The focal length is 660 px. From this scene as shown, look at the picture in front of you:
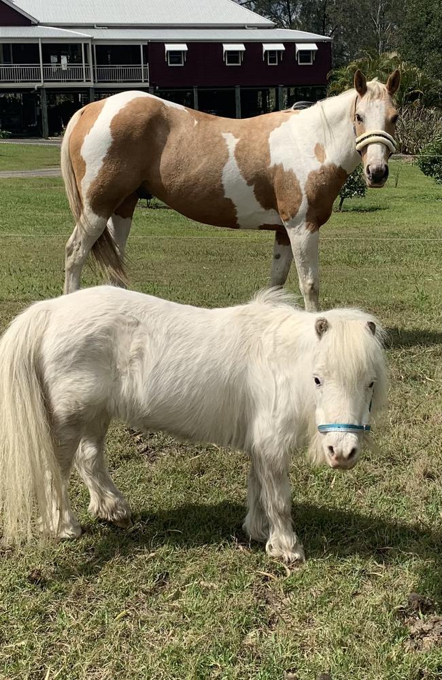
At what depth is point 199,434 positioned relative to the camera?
3.04 meters

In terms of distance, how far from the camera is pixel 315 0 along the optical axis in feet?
209

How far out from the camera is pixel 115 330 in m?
2.93

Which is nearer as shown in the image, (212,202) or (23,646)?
(23,646)

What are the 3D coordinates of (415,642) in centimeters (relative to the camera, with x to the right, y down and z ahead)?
(75, 116, 251)

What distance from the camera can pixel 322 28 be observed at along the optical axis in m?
63.6

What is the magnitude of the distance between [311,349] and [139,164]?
3328 mm

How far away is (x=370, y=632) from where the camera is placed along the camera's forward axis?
8.38ft

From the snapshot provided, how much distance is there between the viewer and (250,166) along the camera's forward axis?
556cm

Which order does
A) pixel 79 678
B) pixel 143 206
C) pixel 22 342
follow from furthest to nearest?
pixel 143 206, pixel 22 342, pixel 79 678

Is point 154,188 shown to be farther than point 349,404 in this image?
Yes

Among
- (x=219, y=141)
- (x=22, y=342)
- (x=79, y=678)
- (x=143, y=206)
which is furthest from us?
(x=143, y=206)

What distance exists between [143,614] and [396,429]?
2.26 metres

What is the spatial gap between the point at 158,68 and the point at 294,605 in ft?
132

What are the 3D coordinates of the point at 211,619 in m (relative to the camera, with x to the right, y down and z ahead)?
(-0.04, 1.12, 2.62)

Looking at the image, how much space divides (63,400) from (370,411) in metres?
1.33

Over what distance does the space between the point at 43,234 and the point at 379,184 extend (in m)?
8.32

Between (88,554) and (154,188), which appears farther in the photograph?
(154,188)

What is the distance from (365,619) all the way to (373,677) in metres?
0.30

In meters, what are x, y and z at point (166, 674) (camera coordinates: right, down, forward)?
(-0.20, 1.20, 2.34)

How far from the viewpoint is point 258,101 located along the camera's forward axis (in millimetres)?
43938

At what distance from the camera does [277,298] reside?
10.8 feet

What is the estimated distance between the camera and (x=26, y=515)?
293 centimetres
